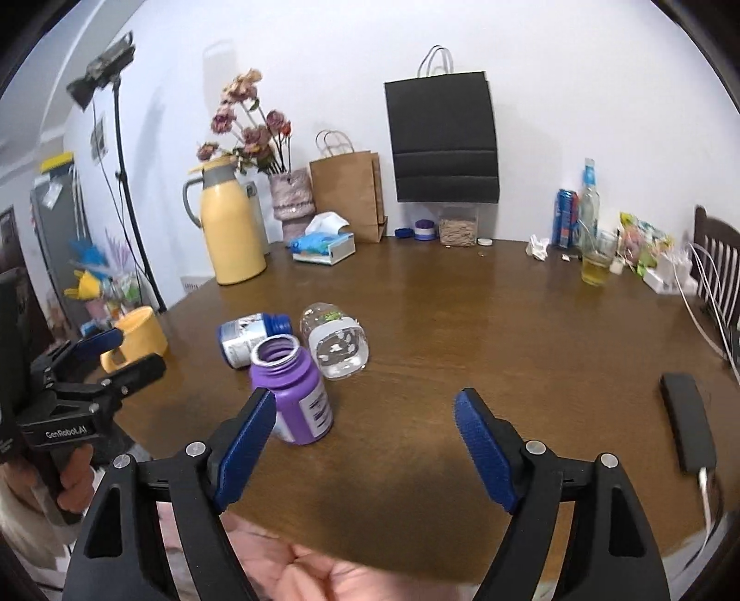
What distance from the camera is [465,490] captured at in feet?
0.627

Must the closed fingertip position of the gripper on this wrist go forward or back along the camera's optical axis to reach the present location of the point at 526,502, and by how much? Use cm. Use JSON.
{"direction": "back", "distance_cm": 7.8}

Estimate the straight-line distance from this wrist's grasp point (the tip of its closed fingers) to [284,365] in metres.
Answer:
0.107

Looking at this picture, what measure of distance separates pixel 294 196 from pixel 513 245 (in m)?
0.625

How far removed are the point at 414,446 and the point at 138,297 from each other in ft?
6.219

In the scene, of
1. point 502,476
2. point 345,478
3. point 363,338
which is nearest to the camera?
point 502,476

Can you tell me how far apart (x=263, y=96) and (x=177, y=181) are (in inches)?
23.81

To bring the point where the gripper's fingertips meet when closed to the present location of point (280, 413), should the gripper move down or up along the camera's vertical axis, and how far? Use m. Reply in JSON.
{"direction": "down", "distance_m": 0.050}

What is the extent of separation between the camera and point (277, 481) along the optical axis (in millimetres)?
216

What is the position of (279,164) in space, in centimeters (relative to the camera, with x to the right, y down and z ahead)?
(-26.0, -45.1, 75.3)

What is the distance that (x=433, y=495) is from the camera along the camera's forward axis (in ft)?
0.633

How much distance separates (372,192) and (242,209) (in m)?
0.347

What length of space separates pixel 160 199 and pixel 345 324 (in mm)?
1400

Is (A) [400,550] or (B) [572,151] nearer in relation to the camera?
(A) [400,550]

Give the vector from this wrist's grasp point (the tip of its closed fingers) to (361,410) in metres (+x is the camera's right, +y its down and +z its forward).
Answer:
(-0.005, 0.066, 0.156)

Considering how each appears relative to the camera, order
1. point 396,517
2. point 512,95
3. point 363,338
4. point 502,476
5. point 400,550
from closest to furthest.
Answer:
point 502,476, point 400,550, point 396,517, point 363,338, point 512,95

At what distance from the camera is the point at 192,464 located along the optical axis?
0.063 metres

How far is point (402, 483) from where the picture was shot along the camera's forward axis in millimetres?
207

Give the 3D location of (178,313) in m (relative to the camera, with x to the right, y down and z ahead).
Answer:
(-0.425, 0.001, 0.549)

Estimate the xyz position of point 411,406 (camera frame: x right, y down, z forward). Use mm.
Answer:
(48, 97, 282)

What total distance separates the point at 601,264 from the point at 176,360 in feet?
2.652

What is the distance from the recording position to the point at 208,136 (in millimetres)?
834

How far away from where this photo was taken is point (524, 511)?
4.8cm

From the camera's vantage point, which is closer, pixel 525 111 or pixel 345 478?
pixel 345 478

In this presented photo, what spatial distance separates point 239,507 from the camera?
0.191 meters

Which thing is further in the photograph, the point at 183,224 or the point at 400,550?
the point at 183,224

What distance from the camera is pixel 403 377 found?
0.321 meters
